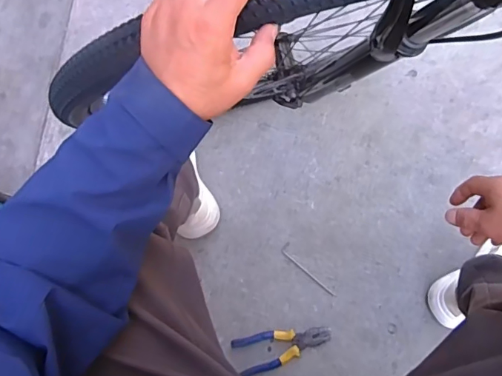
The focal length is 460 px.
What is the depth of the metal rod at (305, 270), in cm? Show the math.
Opposite edges: (283, 245), (333, 297)
Real size ≈ 14.8 cm
Size in pixels = √((333 − 283)² + (297 − 245)²) = 72 px
Depth = focal length × real size ÷ size in pixels = 460 × 14.8 ÷ 72 = 94.6 cm
